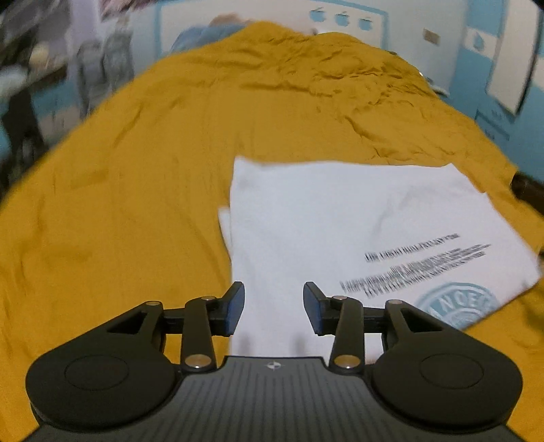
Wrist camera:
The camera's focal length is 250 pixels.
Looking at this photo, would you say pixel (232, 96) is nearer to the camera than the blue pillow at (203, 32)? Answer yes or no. Yes
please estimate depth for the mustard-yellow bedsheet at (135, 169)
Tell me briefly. Depth: 41.1 centimeters.
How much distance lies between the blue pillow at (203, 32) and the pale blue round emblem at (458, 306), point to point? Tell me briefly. Roughly 141.9 centimeters.
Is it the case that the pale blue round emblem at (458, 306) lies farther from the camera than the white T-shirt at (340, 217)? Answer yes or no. No
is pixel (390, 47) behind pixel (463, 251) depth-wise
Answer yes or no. Yes
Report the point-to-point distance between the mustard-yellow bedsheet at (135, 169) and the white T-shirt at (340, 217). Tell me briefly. Looks like 36.7 centimeters.
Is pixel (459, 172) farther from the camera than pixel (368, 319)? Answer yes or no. Yes
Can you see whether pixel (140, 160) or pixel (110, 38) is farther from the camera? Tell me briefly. That would be pixel (110, 38).
